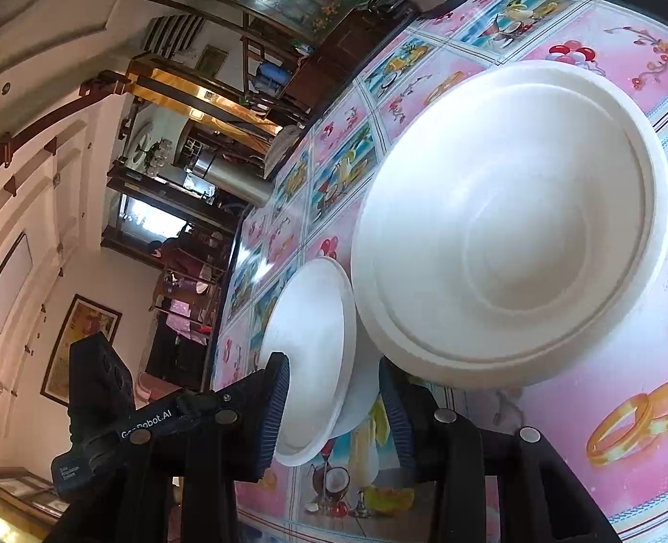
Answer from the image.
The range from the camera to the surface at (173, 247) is 2.91 meters.
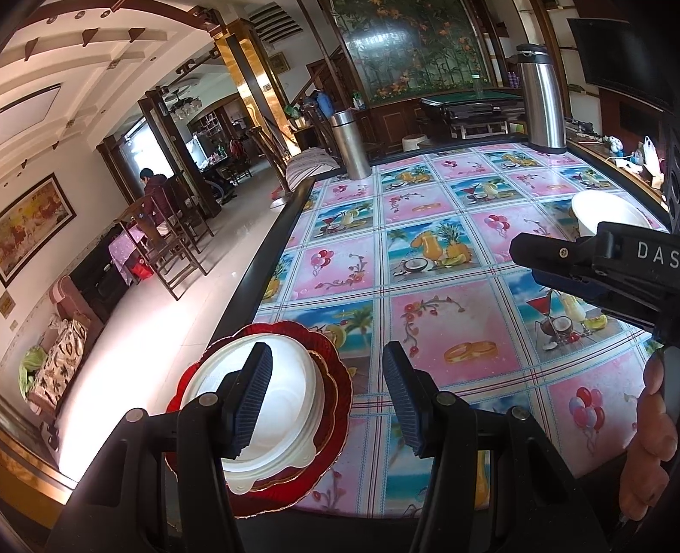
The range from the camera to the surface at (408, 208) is 0.46 meters.
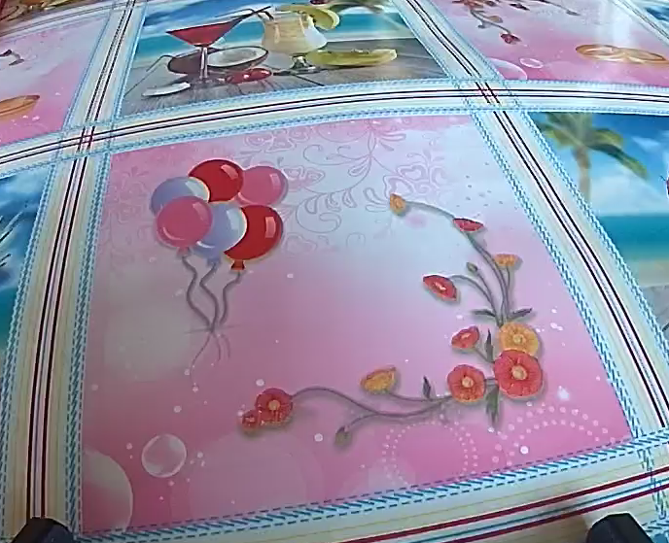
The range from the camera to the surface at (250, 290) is 0.15 meters.
